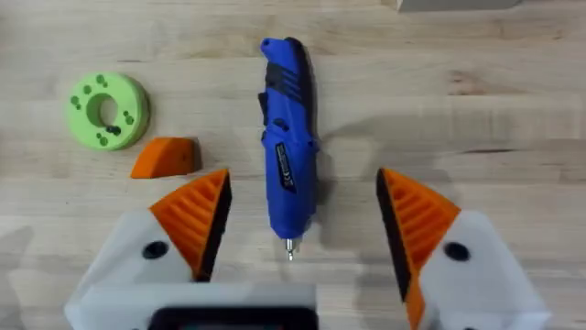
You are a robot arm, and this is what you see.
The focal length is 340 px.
Operator: To pick up the screwdriver near (286, 137), how wide is it across in cm? Digits only.
Robot: 5.4
Operator: What is the maximum extent of the screwdriver near (286, 137) in cm? Digits only.
Robot: 21.4
Operator: Can you see whether the screwdriver near (286, 137) or the green disc near (108, 111) is farther from the camera?
Robot: green disc
